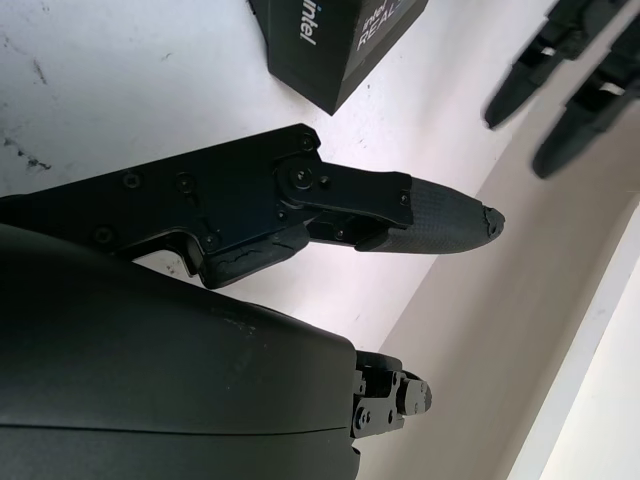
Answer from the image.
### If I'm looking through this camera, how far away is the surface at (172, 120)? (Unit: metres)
I'd say 0.139 m.

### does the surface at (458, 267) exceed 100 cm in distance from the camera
no

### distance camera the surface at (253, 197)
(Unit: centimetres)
8.2 cm, roughly.

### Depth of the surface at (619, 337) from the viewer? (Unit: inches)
Its depth is about 19.7 in.

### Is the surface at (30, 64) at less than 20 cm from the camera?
yes

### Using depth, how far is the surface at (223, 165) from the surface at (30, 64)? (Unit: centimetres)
Straight line: 6.7 cm.

